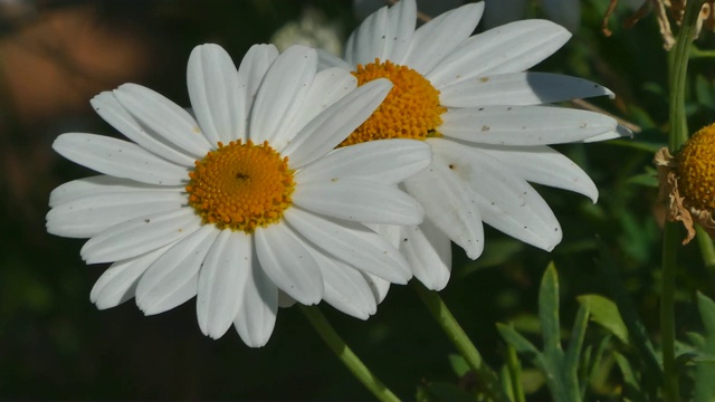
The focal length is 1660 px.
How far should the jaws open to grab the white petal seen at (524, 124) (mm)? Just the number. 6
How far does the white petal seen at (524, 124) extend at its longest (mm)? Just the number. 27
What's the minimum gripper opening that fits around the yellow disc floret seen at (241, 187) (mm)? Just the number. 16
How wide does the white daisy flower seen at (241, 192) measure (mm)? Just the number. 57
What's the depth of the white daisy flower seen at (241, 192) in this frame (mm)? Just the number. 252
